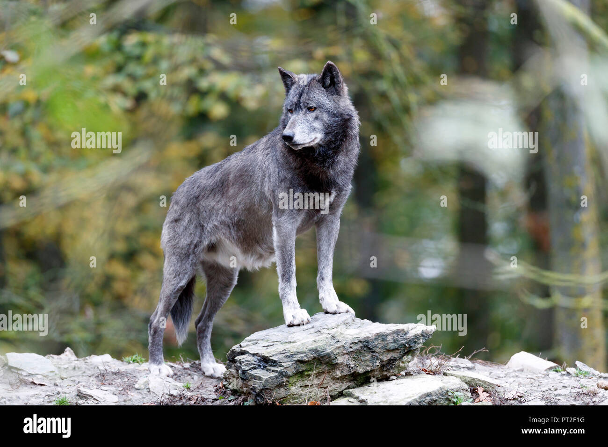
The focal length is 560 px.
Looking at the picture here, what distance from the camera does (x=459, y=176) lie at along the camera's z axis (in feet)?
43.8

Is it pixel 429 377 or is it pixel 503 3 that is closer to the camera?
pixel 429 377

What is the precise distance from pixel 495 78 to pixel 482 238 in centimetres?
424

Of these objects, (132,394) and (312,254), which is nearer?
(132,394)

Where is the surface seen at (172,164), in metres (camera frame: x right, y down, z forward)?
(-2.79, -1.26, 11.93)

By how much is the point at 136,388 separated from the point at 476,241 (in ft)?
30.9

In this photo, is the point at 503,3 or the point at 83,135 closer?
the point at 83,135

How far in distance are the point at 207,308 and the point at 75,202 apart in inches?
223

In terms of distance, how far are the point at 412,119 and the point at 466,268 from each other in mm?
3588

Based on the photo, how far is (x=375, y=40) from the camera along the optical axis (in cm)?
980

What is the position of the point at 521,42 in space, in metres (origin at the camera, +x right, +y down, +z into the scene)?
(4.90, -4.08, 12.66)

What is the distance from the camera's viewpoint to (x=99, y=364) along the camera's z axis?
6672mm

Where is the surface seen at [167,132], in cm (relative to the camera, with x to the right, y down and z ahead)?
(-257, -173, 1059)

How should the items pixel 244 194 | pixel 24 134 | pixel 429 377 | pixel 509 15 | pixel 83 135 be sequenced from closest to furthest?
pixel 429 377, pixel 244 194, pixel 83 135, pixel 24 134, pixel 509 15

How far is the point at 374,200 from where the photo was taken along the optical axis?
44.9ft

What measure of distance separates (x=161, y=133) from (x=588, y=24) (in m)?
7.19

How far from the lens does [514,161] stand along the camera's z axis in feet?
37.7

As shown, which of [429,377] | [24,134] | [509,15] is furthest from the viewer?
[509,15]

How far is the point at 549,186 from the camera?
394 inches

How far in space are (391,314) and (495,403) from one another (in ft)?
34.0

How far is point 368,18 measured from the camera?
31.9ft

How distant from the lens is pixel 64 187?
8.90 m

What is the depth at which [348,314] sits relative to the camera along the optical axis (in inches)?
215
